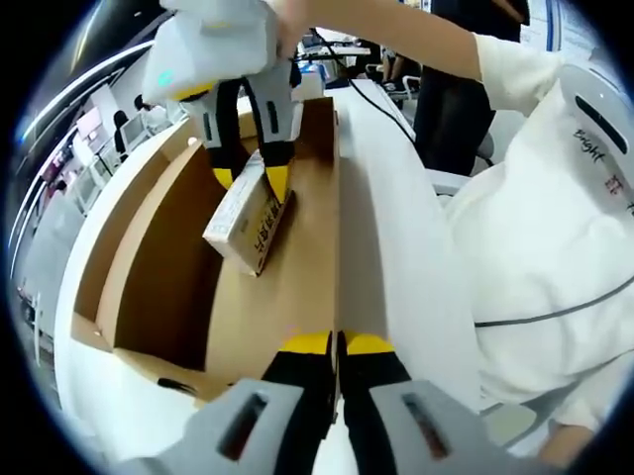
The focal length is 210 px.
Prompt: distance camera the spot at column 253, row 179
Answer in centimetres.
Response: Around 17.3 cm.

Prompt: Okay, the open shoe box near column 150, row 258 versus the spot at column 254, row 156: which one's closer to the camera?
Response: The open shoe box near column 150, row 258.

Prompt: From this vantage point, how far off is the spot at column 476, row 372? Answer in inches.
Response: Around 4.9 in.

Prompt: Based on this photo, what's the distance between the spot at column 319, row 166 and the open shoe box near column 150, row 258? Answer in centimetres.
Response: Around 22.9 cm.

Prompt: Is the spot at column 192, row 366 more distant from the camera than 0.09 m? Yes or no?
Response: Yes.

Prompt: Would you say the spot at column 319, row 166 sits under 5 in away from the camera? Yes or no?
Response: No.

